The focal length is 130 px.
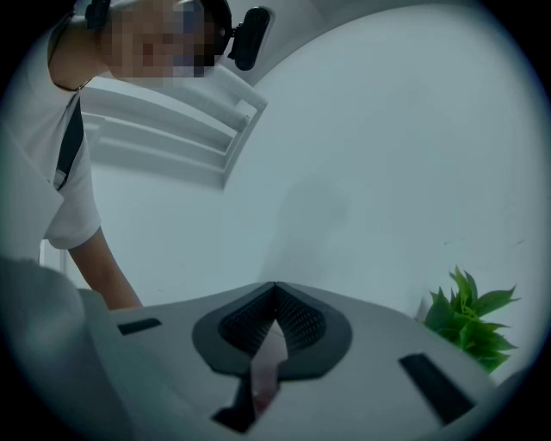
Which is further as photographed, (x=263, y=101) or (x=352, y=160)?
(x=263, y=101)

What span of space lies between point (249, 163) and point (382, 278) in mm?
623

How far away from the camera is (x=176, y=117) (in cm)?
46.1

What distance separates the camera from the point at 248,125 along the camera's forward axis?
1.972ft

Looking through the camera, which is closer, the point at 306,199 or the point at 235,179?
the point at 306,199

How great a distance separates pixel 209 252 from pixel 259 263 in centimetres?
32.5

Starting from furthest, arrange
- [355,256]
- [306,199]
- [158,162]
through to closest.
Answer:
[158,162] → [306,199] → [355,256]

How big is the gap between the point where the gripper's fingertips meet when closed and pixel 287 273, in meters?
0.293

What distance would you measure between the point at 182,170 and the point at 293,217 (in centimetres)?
60.7

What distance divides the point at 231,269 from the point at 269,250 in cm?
25.2

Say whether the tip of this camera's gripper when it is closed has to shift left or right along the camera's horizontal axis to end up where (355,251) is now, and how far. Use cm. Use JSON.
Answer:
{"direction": "right", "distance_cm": 19.4}

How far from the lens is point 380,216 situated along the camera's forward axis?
23.9 cm

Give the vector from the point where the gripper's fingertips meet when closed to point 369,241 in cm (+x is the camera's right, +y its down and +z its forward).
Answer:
(21.8, -0.8, 14.4)

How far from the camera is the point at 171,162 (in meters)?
0.518

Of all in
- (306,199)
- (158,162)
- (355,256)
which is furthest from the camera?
(158,162)

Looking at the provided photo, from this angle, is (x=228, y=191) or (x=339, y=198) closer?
(x=339, y=198)

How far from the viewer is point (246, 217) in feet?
1.718

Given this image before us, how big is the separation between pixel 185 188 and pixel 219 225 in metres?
0.261

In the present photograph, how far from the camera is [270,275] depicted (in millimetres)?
413

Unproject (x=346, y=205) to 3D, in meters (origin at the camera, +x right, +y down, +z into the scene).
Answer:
(0.174, -0.038, 0.291)

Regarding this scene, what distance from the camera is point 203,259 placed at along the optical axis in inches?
23.28

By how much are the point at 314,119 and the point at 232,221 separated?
0.526 meters

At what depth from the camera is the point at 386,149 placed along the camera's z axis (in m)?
0.228

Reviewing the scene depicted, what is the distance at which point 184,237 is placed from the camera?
0.544 m

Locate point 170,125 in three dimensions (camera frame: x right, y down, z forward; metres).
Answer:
(-0.544, -0.503, 0.479)

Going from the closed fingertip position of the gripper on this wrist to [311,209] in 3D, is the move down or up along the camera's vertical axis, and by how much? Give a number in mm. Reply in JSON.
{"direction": "up", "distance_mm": 85}

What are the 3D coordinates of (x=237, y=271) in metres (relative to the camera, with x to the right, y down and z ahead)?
(-0.162, 0.219, 0.530)
